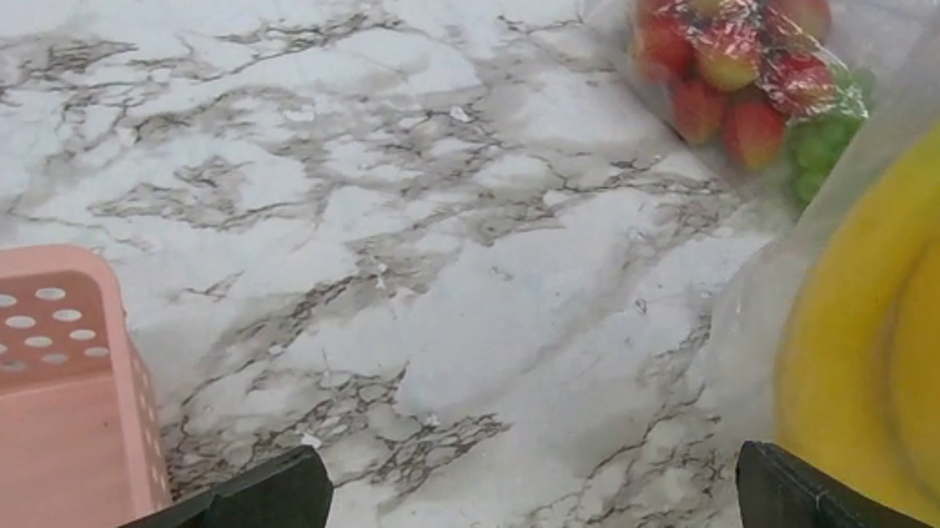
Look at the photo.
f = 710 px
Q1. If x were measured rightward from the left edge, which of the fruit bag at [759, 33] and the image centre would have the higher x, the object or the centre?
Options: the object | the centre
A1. the object

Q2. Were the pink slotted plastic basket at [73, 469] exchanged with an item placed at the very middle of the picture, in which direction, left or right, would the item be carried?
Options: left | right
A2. left

